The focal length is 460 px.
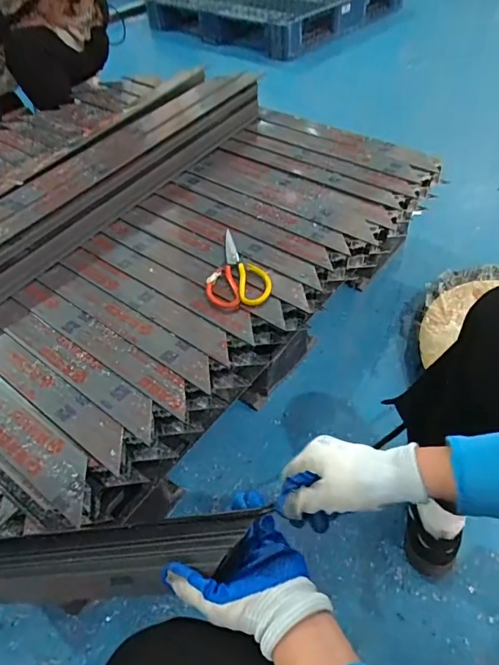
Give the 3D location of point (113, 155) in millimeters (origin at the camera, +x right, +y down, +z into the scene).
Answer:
(-297, -386, 1015)

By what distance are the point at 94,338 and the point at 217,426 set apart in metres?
0.321

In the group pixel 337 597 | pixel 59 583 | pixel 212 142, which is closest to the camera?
pixel 59 583

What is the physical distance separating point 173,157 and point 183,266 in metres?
0.357

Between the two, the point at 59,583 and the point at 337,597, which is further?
the point at 337,597

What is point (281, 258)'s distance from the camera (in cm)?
88.4

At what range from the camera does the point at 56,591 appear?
470 millimetres

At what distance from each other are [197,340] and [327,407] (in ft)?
1.178

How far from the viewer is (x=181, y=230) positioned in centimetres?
93.9

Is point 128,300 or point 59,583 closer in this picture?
point 59,583

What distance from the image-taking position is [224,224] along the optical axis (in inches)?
37.53

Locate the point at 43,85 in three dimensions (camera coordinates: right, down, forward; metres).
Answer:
(-0.641, -0.769, 1.448)

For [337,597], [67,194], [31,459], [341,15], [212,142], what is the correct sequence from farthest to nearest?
[341,15] > [212,142] > [67,194] > [337,597] > [31,459]

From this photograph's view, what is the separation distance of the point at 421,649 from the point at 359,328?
630 mm

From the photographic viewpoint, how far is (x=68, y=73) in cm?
146.4

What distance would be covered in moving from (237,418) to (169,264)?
0.339 metres

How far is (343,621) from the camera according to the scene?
0.719 m

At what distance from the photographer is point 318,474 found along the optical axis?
44.5 cm

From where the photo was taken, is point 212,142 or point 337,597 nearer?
point 337,597

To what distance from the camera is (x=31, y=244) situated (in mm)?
889

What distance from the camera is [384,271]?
1.242 m

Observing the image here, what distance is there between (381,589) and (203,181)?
87.1 cm

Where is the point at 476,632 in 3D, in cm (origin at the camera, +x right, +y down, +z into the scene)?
(34.1, 44.9, 69.7)
